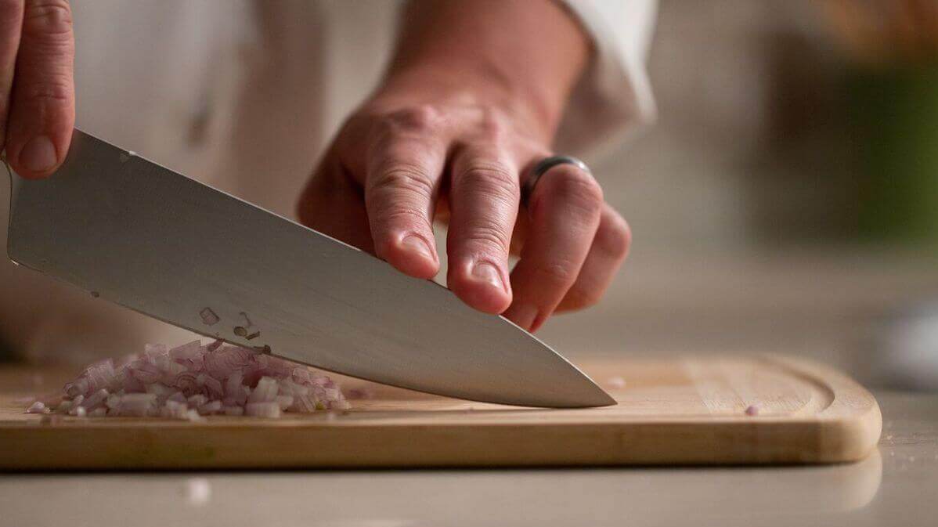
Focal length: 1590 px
Physically, the silver ring at <542, 171> is about twenty-two millimetres in length.
A gripper closing on the knife blade at <271, 283> needs an opening of about thirty-nine millimetres.
The distance between the camera and the knife blade at <271, 283> comes out to four hundred eighty-seven millimetres.
Judging from the image, the knife blade at <271, 283> is about one hundred ninety-five millimetres long.
